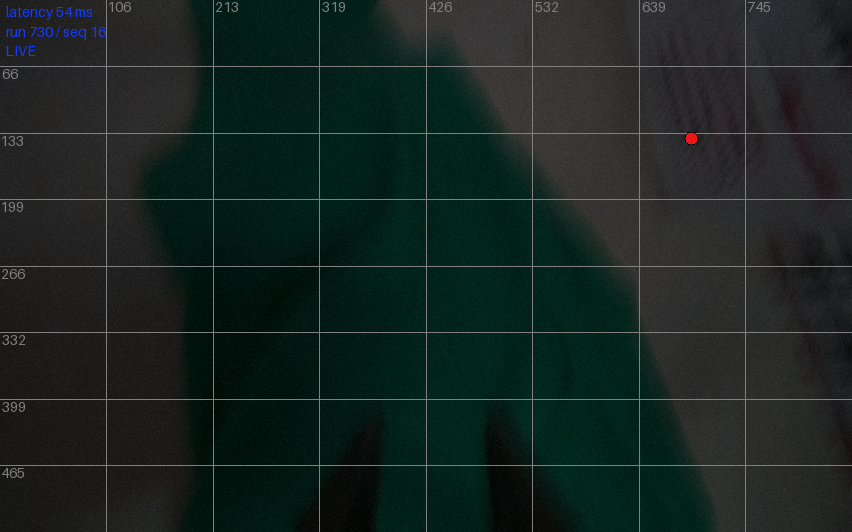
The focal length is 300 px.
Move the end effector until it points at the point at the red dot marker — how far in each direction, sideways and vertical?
0.260 m to the right, 0.059 m up.
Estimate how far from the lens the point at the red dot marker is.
0.296 m.
